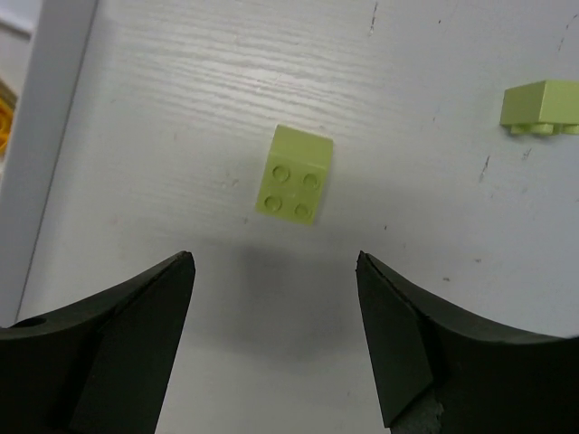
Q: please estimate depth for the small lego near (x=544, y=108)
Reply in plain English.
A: Roughly 16.5 centimetres.
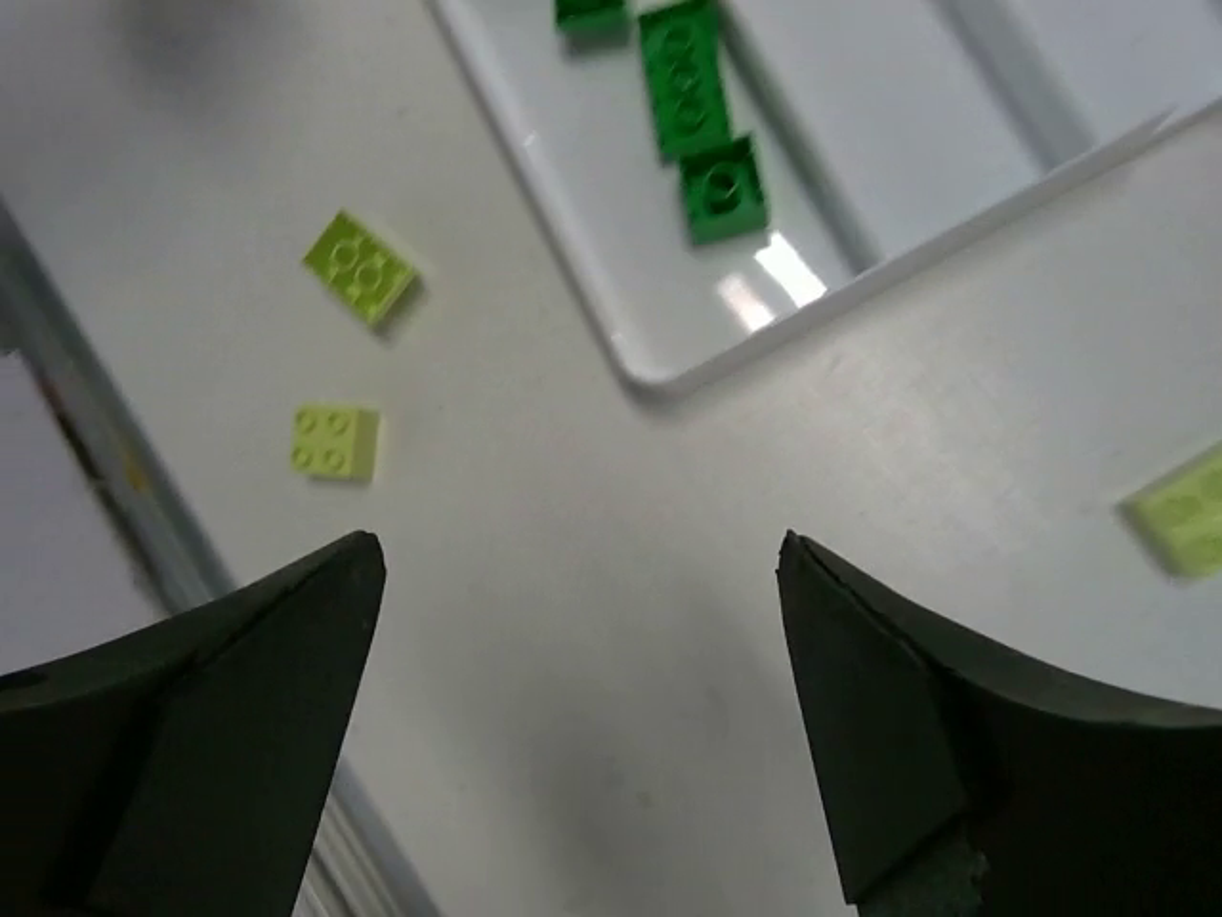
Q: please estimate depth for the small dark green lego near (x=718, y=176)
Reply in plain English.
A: Roughly 29.6 centimetres.
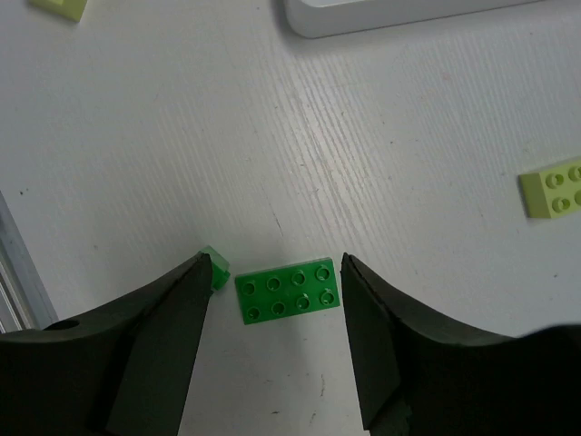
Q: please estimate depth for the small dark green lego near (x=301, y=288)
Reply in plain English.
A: Roughly 22.8 centimetres.
